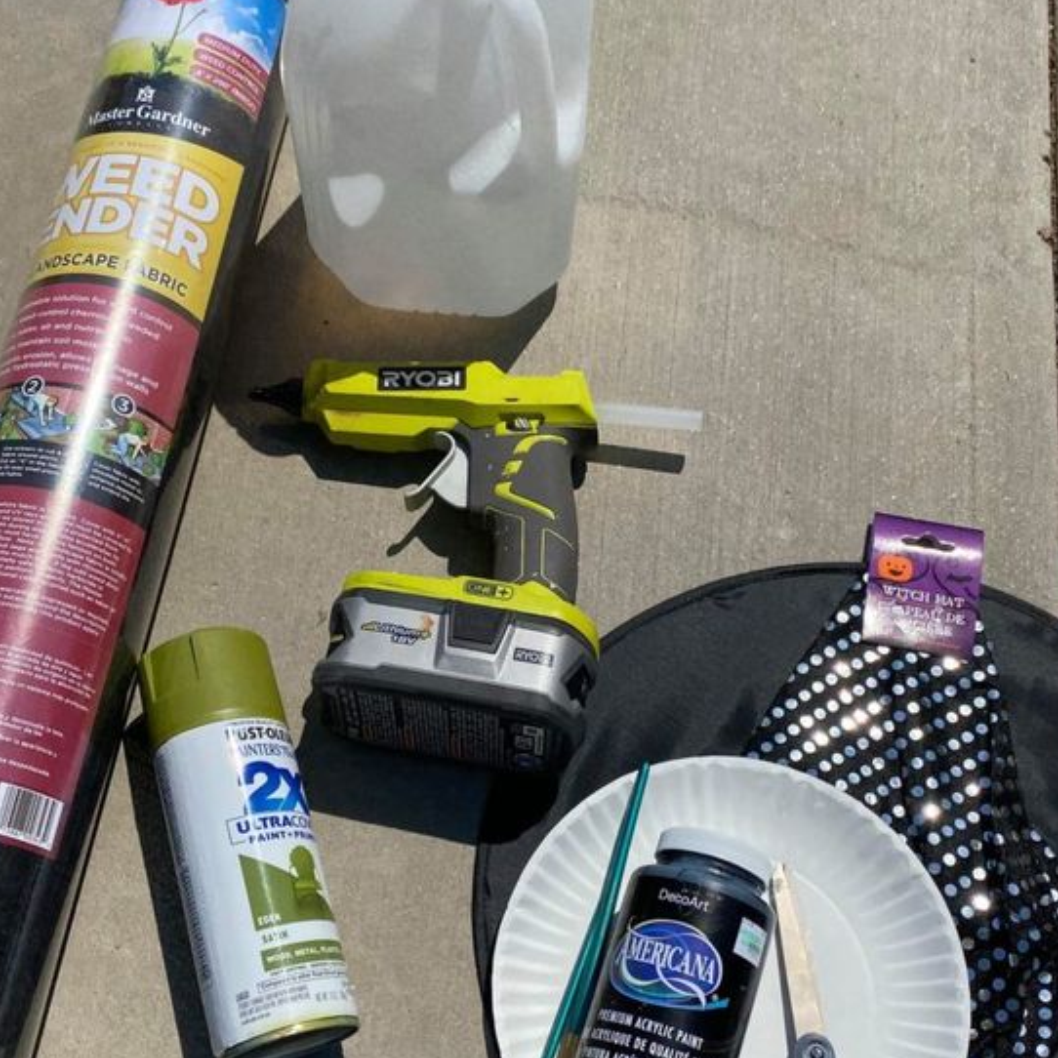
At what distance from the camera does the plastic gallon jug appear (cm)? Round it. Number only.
108

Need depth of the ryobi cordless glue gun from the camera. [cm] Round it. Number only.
103

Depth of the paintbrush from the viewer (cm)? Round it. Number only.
104

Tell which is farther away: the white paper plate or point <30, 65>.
point <30, 65>

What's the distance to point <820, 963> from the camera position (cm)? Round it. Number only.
104

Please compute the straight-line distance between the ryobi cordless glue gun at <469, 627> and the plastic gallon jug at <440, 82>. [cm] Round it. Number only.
28

